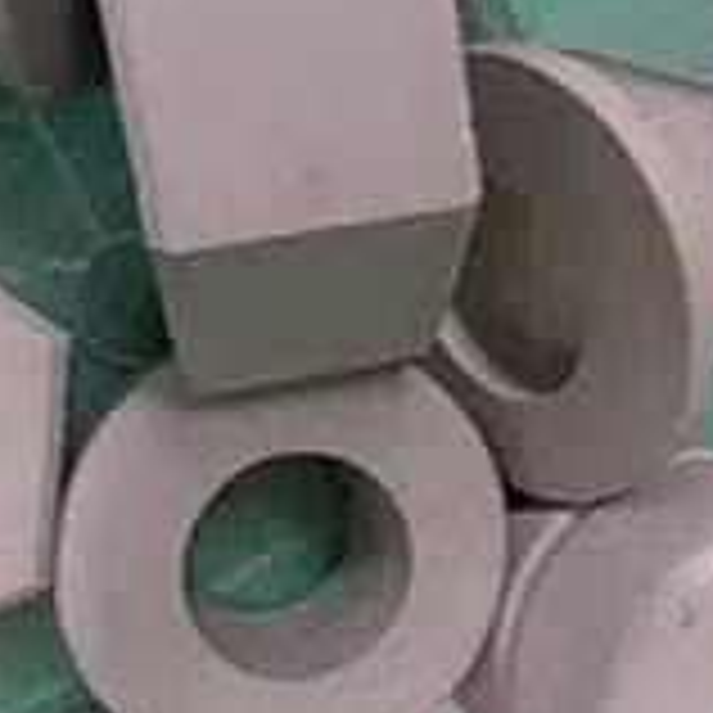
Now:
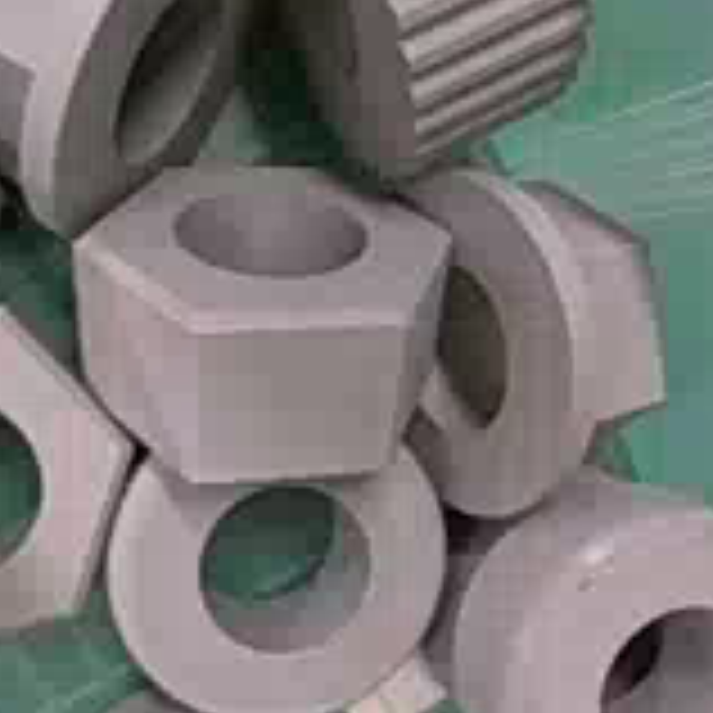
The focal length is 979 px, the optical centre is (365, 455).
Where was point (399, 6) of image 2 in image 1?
out of view
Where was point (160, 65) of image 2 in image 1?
out of view
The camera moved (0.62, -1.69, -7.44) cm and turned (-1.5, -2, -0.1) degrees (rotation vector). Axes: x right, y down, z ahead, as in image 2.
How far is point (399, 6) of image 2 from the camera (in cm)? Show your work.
In image 1: out of view, so can't triangulate
Depth: about 20.9 cm
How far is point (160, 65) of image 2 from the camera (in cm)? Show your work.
In image 1: out of view, so can't triangulate
Depth: about 26.9 cm
